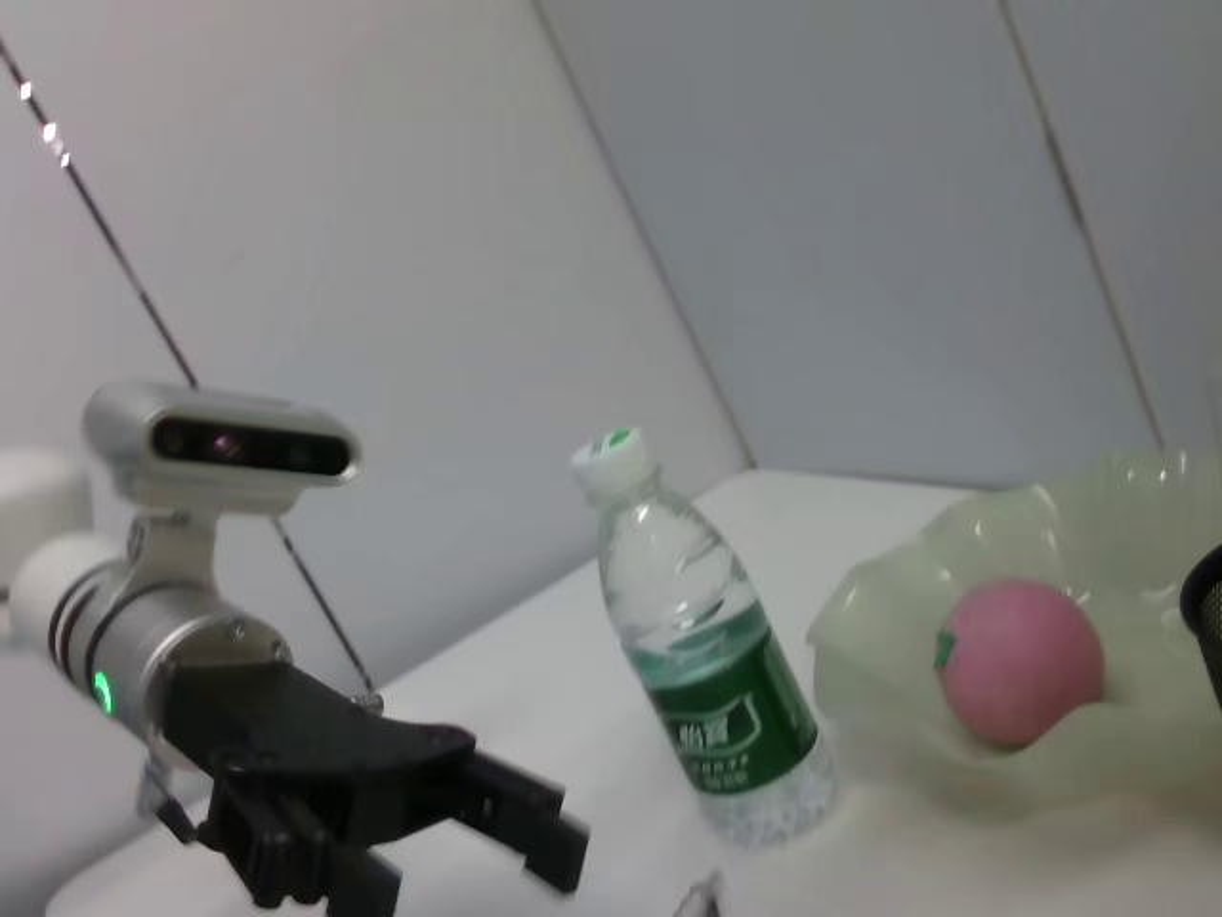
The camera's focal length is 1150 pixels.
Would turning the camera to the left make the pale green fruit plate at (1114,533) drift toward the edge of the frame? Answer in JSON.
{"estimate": "yes"}

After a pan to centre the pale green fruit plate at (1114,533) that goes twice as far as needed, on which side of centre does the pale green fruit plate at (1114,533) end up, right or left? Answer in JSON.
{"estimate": "left"}

